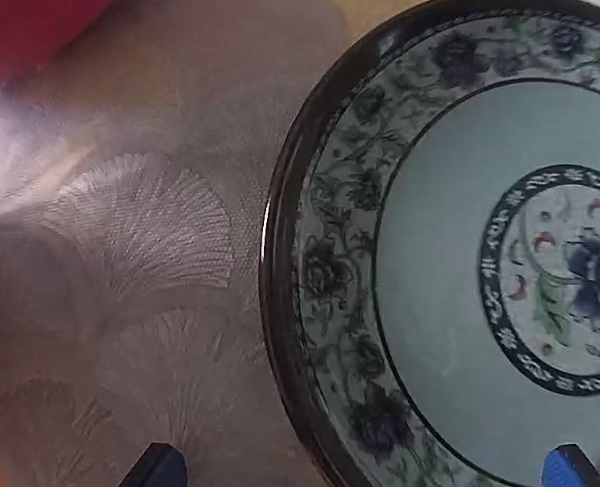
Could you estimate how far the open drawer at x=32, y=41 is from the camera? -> No open drawer in view, so I can't say.
